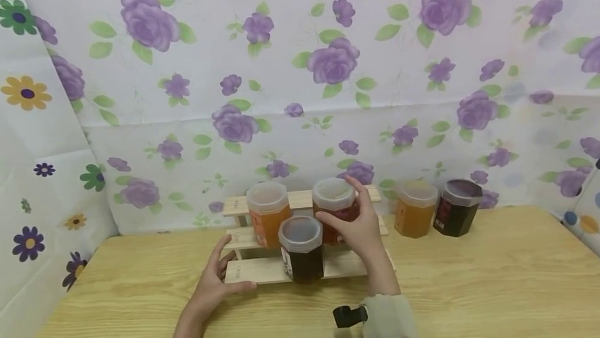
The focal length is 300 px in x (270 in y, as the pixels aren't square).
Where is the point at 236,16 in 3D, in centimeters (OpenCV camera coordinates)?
(-9.8, -25.9, 46.4)

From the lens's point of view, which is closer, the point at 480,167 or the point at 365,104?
the point at 365,104

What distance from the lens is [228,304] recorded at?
53.1cm

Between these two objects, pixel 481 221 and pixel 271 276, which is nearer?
pixel 271 276

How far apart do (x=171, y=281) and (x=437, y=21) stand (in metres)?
0.692

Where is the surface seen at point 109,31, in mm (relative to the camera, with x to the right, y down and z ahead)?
(-287, -229, 449)

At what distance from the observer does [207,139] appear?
1.875ft

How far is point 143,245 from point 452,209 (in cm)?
66.1

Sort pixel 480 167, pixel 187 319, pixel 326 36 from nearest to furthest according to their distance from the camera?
pixel 187 319 < pixel 326 36 < pixel 480 167

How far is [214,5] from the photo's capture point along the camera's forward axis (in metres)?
0.453

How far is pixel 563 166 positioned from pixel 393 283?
507 millimetres

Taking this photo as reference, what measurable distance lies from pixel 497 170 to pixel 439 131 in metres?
0.184

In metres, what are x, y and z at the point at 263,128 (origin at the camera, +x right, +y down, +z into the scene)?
(-0.069, -0.085, 0.575)

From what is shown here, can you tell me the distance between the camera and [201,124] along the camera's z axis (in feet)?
1.821

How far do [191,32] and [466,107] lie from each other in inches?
19.89

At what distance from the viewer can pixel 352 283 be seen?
54.8cm

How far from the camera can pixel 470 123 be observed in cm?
59.6

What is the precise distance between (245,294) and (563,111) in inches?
27.62

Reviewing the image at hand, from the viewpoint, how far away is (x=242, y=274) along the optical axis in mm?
535

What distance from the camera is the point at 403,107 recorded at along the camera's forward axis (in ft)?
1.859

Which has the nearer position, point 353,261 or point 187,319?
point 187,319

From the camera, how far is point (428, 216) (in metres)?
0.609

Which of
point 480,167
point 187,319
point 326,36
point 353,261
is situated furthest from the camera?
point 480,167
